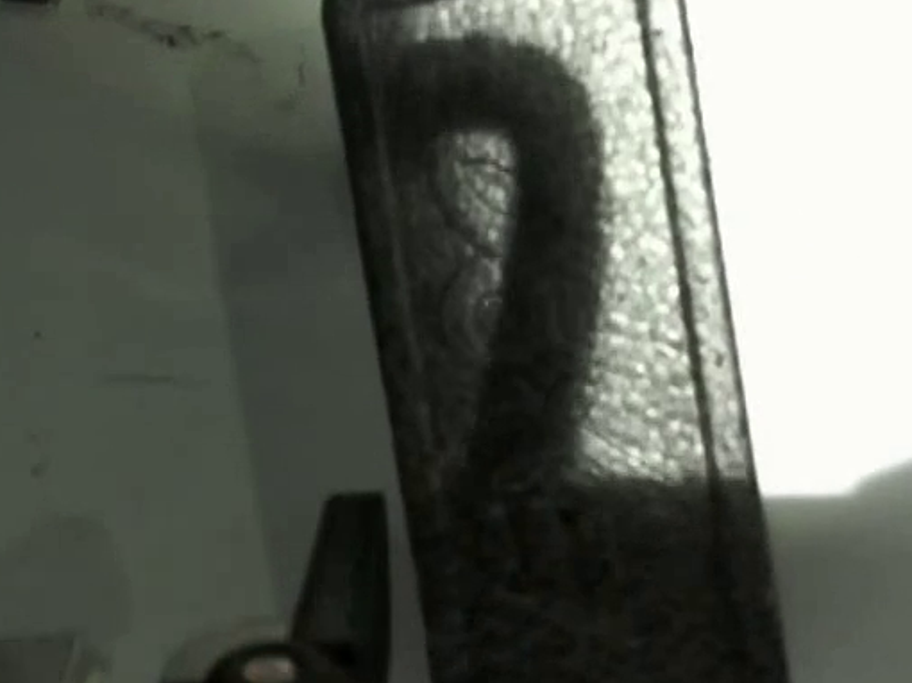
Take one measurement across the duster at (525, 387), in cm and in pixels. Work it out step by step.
Actual size ≈ 4.8 cm
Endpoints: (389, 409), (735, 354)
Size in the image = √((735 - 389)² + (409 - 354)²) = 350 px
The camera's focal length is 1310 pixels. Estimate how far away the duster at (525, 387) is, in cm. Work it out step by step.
Distance from the camera = focal length × actual size / size in the image = 1310 × 4.8 / 350 = 18.0 cm
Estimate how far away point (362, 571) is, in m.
0.134
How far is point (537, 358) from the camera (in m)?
0.178
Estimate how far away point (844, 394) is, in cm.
20.6
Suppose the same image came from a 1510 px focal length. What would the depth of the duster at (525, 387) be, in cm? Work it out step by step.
Distance from the camera = focal length × actual size / size in the image = 1510 × 4.8 / 350 = 20.7 cm
